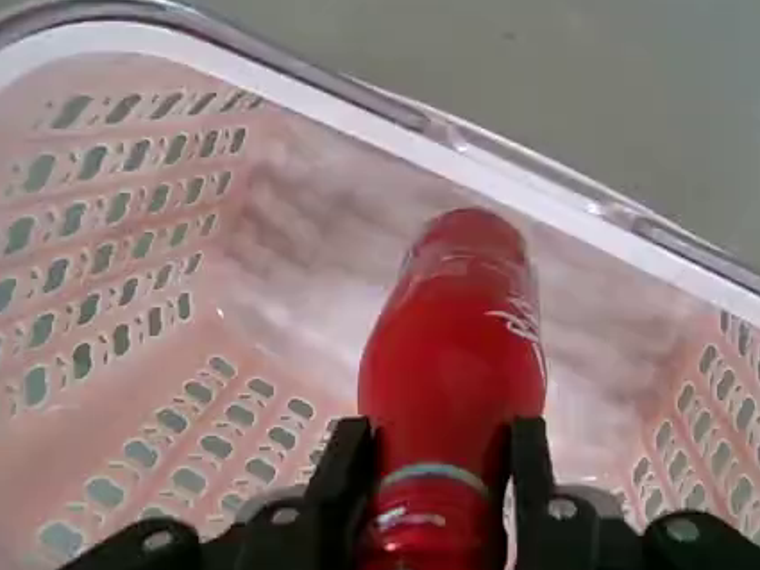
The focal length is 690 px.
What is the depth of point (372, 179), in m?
0.340
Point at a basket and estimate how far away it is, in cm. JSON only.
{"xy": [72, 218], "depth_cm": 23.1}
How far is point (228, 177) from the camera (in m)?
0.329
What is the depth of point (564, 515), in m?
0.105
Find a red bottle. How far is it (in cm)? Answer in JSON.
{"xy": [447, 361], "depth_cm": 15.6}
